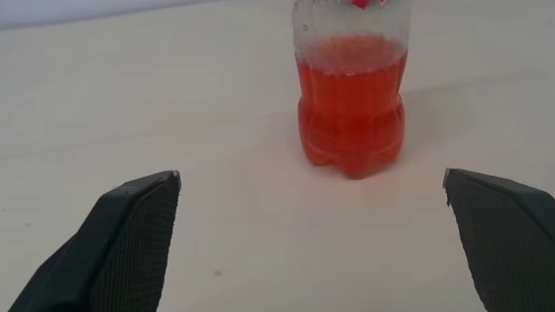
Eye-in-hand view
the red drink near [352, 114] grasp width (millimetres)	58
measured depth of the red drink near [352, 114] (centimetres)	20.9
